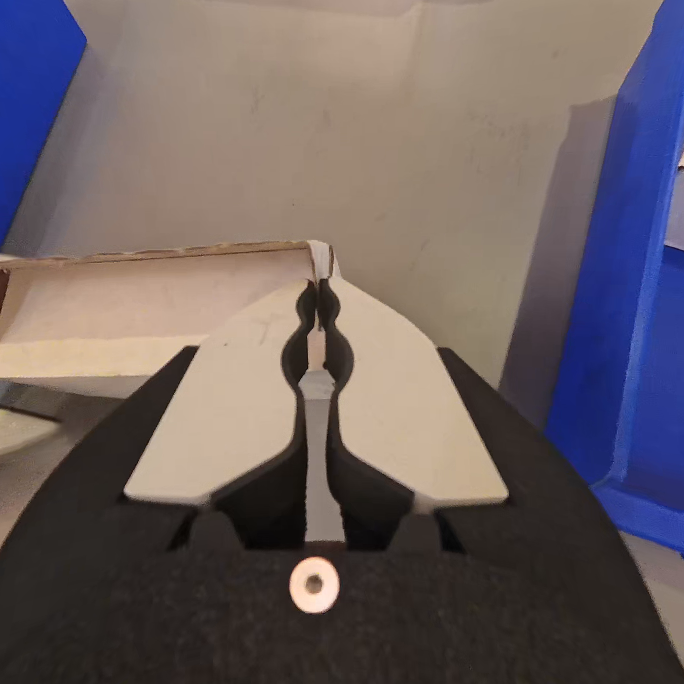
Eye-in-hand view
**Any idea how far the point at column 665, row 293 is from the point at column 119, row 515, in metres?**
It's about 0.296 m.

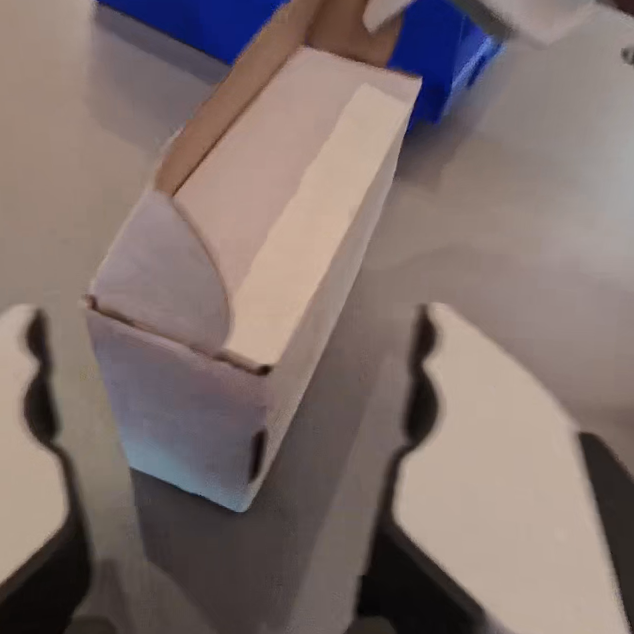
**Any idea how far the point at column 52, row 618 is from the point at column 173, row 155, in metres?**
It's about 0.111 m.

